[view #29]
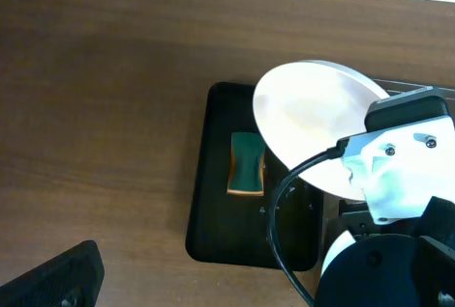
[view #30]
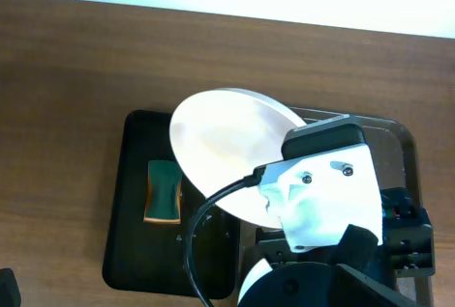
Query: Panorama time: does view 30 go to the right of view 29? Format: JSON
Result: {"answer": "yes"}
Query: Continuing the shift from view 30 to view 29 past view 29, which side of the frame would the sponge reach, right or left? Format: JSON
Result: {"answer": "right"}
